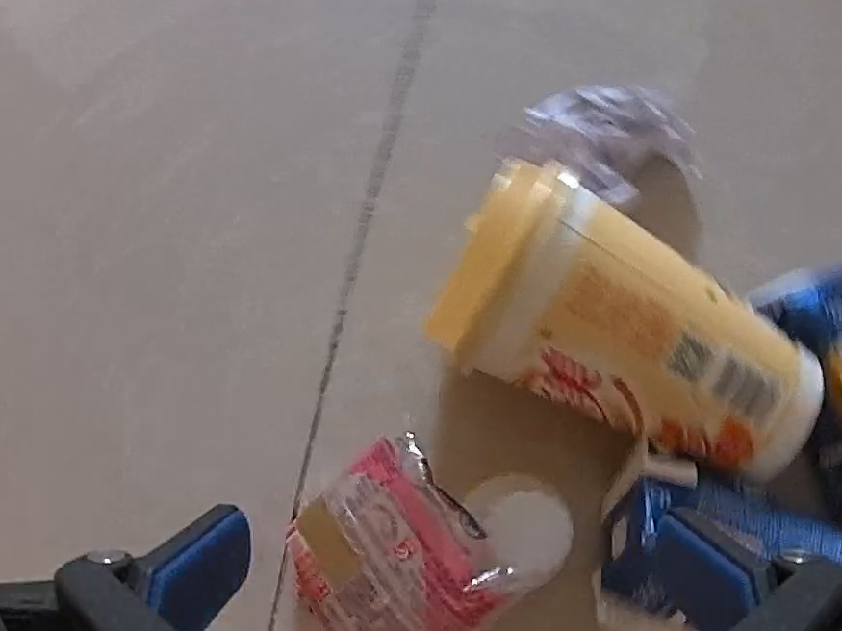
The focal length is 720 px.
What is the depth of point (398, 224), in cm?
29.6
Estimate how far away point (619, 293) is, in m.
0.216
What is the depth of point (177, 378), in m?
0.275
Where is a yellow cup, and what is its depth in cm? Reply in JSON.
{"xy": [561, 301], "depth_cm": 21.4}
